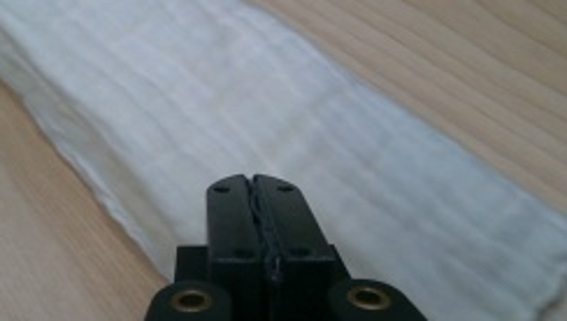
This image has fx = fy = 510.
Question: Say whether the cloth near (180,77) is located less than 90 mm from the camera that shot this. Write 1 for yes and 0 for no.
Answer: 0

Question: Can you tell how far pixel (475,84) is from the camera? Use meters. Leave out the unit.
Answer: 0.161

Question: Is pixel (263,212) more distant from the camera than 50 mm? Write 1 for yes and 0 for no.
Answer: 1

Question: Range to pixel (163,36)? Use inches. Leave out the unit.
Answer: 6.6

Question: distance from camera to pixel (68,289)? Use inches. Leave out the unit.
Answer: 4.9

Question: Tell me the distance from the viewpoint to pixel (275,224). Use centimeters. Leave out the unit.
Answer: 8.3

